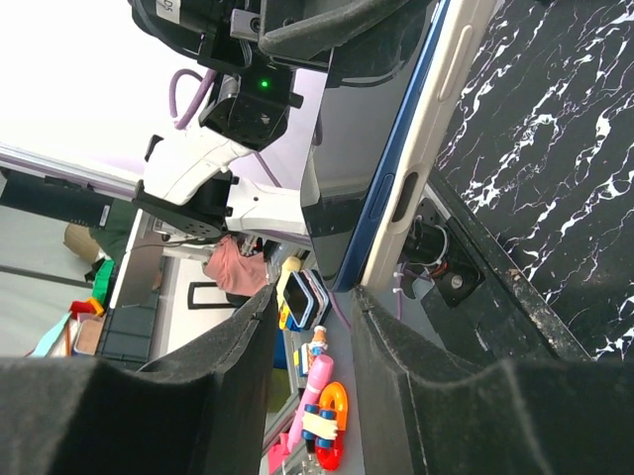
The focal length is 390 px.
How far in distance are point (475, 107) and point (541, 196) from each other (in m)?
0.217

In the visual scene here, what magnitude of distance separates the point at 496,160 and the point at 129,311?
2.486 metres

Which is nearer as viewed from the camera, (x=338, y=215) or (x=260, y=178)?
(x=338, y=215)

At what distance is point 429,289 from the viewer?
608mm

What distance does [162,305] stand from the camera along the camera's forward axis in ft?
8.690

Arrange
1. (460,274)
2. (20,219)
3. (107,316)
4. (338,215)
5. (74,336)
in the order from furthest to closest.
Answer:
(20,219), (107,316), (74,336), (460,274), (338,215)

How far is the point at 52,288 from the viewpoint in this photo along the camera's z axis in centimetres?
273.7

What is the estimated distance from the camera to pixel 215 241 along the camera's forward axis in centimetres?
150.9

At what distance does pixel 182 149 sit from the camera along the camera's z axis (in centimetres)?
38.5

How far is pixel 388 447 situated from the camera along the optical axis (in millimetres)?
72

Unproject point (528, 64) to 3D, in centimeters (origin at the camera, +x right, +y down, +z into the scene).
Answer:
(29.8, -25.0, 54.3)

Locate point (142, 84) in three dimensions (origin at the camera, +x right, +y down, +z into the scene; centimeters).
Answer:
(-29.8, -26.7, 65.5)

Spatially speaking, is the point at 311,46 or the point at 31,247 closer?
the point at 311,46

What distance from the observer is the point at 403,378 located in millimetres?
64

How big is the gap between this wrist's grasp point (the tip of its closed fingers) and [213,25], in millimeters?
181

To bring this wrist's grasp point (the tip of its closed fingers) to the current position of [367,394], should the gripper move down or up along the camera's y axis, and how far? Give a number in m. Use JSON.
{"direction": "down", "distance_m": 0.019}

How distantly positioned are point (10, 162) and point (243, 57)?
2.125 feet

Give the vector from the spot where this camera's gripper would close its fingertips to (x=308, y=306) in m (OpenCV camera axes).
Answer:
(-0.018, 0.122, 0.701)

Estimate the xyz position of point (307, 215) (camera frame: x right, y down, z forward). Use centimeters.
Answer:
(-0.5, -1.2, 17.7)

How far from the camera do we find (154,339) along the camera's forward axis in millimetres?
2428

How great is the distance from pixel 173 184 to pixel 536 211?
0.435m

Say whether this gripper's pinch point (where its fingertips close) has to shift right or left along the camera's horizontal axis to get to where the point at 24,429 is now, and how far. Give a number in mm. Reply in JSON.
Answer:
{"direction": "left", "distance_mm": 22}

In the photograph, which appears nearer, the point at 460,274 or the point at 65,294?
the point at 460,274

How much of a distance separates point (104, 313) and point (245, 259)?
1.498 meters

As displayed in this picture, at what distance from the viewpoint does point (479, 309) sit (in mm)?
516

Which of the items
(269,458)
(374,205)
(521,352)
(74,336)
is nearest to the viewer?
(374,205)

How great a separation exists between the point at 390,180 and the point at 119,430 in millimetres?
94
